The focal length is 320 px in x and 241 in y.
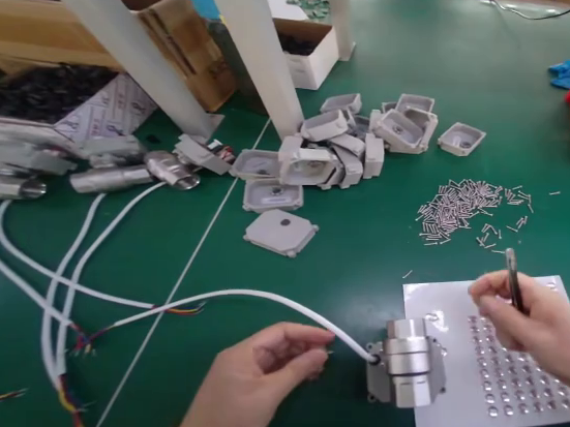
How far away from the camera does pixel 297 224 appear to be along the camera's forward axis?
0.399 meters

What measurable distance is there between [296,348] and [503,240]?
26.8cm

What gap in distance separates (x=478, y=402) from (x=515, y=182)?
337mm

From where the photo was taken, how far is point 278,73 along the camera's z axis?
1.160ft

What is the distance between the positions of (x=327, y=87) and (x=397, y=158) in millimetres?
247

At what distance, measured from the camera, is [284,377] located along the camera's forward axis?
0.276m

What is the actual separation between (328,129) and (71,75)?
35.1 cm

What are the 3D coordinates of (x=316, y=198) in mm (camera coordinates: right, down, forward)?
(41, -27, 444)

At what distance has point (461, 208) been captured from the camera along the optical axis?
0.377m

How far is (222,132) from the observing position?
58.4 cm

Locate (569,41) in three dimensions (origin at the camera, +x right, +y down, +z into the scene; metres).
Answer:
(0.776, -0.653, 0.640)

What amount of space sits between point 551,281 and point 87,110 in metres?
0.623

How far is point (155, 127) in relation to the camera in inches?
22.54

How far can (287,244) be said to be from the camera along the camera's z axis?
1.269ft

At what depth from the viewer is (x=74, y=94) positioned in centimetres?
50.8

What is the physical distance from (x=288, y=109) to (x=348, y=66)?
317 mm

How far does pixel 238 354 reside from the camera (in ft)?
0.929

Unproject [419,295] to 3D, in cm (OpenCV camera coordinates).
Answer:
(13.9, 12.0, 33.7)
